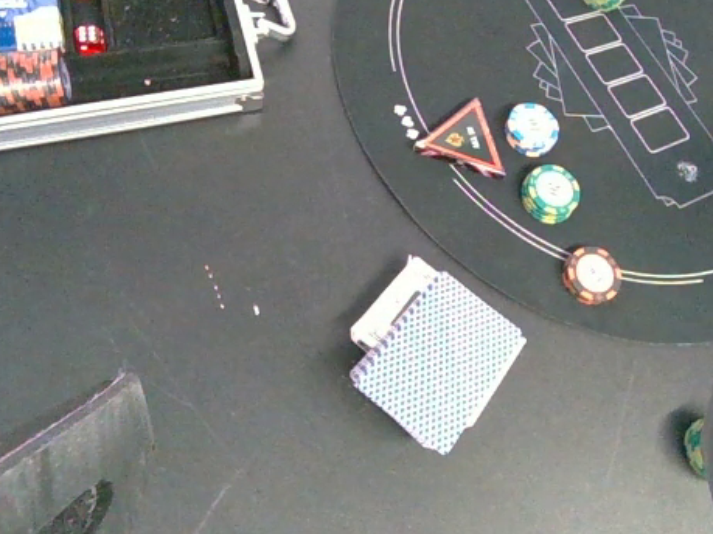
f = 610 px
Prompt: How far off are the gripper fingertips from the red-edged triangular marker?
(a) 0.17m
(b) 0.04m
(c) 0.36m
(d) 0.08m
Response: c

